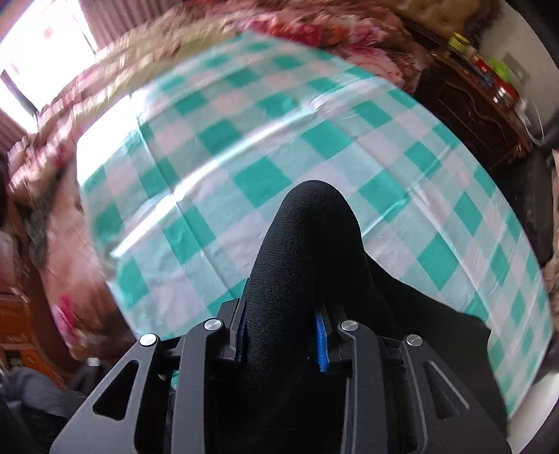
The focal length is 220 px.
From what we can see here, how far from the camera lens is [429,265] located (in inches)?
8.54

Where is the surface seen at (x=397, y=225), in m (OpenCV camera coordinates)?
(0.141, -0.006, 0.234)

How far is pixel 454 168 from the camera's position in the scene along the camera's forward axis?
25.9 centimetres

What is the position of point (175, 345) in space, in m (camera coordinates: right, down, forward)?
(-0.042, 0.046, 0.068)

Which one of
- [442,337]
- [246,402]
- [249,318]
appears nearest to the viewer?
[246,402]

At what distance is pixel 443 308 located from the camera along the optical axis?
18.7 cm

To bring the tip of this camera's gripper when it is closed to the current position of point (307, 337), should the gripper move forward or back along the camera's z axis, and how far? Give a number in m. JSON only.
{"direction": "back", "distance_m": 0.044}

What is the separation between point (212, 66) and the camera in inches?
13.67

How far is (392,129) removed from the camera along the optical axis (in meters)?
0.283

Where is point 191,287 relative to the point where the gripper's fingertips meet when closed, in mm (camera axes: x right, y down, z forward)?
(-104, 30, 95)

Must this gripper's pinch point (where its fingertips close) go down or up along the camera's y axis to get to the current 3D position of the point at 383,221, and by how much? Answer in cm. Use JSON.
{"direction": "up", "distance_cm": 4.7}

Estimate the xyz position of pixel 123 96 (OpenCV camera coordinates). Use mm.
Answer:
(-412, -348, 358)

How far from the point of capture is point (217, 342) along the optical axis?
0.070m

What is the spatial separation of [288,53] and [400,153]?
0.350m

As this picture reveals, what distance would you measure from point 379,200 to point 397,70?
2.336 feet

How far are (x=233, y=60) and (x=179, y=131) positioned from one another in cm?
23.2

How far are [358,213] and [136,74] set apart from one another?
0.698 meters

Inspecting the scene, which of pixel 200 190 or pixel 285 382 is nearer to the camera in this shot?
pixel 285 382

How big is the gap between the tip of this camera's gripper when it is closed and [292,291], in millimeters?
41

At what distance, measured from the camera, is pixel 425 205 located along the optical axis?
0.241 m

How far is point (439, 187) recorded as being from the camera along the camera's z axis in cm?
24.9

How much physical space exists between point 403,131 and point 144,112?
18.72 inches

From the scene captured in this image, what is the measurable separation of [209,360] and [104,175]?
0.392 m

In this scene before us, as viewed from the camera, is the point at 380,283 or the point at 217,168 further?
the point at 217,168

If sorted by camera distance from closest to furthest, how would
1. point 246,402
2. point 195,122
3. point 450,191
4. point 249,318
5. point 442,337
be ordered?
point 246,402
point 249,318
point 442,337
point 450,191
point 195,122

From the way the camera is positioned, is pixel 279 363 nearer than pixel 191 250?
Yes

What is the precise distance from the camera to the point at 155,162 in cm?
27.7
